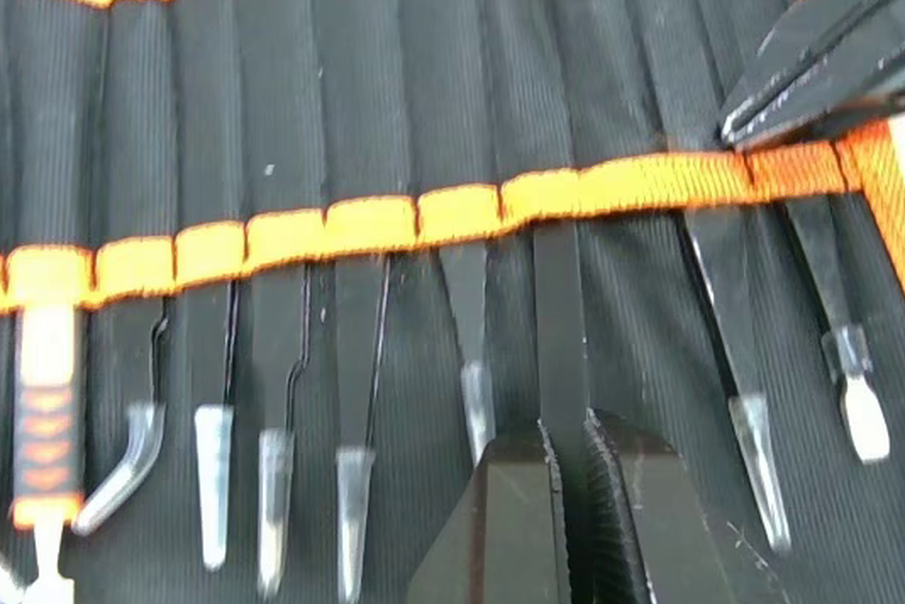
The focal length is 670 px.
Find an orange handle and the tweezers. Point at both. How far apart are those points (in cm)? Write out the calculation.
Orange handle: pixel (48, 448), depth ≈ 11.4 cm
Tweezers: pixel (885, 39), depth ≈ 10.5 cm
Difference across the image ≈ 15.5 cm
Depth difference = 11.4 - 10.5 = 0.9 cm
Total distance = √(difference across the image² + depth difference²) = √(15.5² + 0.9²) = 15.5 cm
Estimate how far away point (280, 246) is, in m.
0.122
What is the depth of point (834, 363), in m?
0.114
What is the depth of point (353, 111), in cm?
13.0
